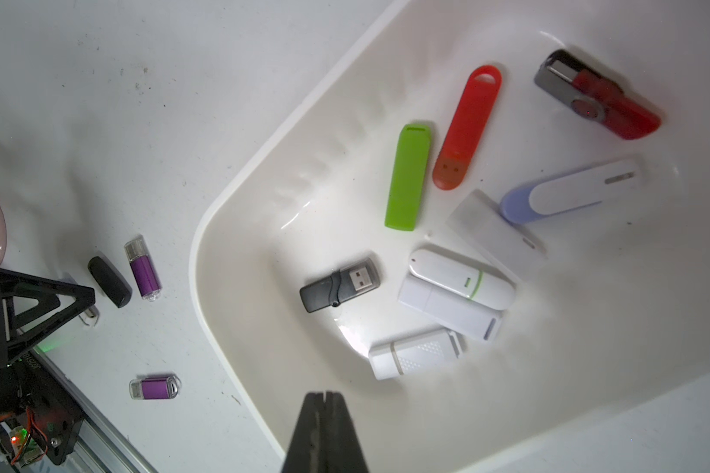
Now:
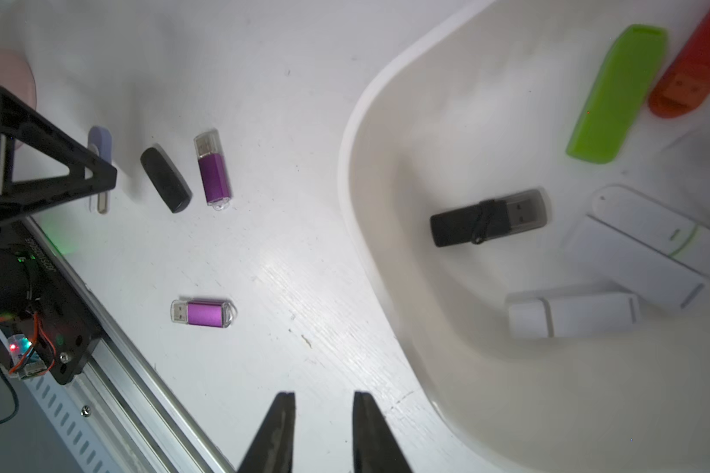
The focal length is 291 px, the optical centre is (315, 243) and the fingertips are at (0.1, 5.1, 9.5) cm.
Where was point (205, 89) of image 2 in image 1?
[127, 204]
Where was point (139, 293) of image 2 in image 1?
[106, 377]
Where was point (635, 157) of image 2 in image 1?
[435, 220]
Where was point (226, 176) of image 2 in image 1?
[154, 271]
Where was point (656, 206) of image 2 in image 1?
[451, 261]
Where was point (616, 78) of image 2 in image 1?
[401, 168]
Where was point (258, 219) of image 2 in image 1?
[183, 304]
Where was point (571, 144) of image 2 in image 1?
[386, 218]
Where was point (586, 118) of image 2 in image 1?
[388, 199]
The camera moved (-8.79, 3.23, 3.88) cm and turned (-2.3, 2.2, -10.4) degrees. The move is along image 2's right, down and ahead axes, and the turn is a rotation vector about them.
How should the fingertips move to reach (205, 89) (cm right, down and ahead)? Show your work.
Match in image 1: (127, 204)
Lens distortion: small
Corrected for the turn = (127, 204) rotated by (2.3, -2.2, 10.4) degrees = (121, 155)
Shift in x = 121 - 205 = -84 px
Pixels from centre = 121 - 315 = -194 px
Depth = (focal length * move right - pixels from centre * move ahead) / shift = (291 * (-8.79) - (-194) * 3.88) / (-84) = (-2557.89 - (-752.72)) / (-84) = -1805.17 / (-84) = 21.5 cm
Right of the camera ~ -8.2 cm
Down from the camera ~ -10.6 cm
From the fingertips = (right, down, depth) - fingertips = (-8.2, -10.6, 21.5) - (0.1, 5.1, 9.5) = (-8.3, -15.7, 12.0) cm
If I closed now, would that point be between the fingertips? no
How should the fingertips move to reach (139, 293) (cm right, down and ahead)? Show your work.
Match in image 1: (106, 377)
Lens distortion: small
Corrected for the turn = (106, 377) rotated by (2.3, -2.2, 10.4) degrees = (72, 326)
Shift in x = 72 - 139 = -67 px
Pixels from centre = 72 - 315 = -243 px
Depth = (focal length * move right - pixels from centre * move ahead) / shift = (291 * (-8.79) - (-243) * 3.88) / (-67) = (-2557.89 - (-942.84)) / (-67) = -1615.05 / (-67) = 24.1 cm
Right of the camera ~ -14.6 cm
Down from the camera ~ 3.9 cm
From the fingertips = (right, down, depth) - fingertips = (-14.6, 3.9, 24.1) - (0.1, 5.1, 9.5) = (-14.7, -1.2, 14.6) cm
If I closed now, would that point be between the fingertips? no
